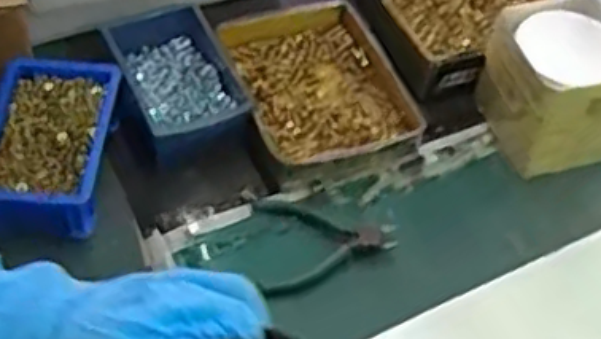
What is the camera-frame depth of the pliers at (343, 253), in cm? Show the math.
Edge pixels: (251, 202), (395, 243)
True span parallel to the image plane ~ 11.9 cm
Span in the image = sqrt((395 - 251)**2 + (243 - 202)**2) = 150 px
Focal length ~ 890 px
Depth = focal length * true span / span in the image = 890 * 11.9 / 150 = 70.6 cm
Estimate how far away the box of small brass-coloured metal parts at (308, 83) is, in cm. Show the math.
Edge pixels: (287, 9), (352, 157)
True span parallel to the image plane ~ 14.8 cm
Span in the image = sqrt((352 - 287)**2 + (157 - 9)**2) = 162 px
Depth = focal length * true span / span in the image = 890 * 14.8 / 162 = 81.3 cm
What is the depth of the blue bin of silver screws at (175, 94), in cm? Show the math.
Edge pixels: (134, 17), (203, 148)
True span parallel to the image plane ~ 13.0 cm
Span in the image = sqrt((203 - 134)**2 + (148 - 17)**2) = 148 px
Depth = focal length * true span / span in the image = 890 * 13.0 / 148 = 78.2 cm
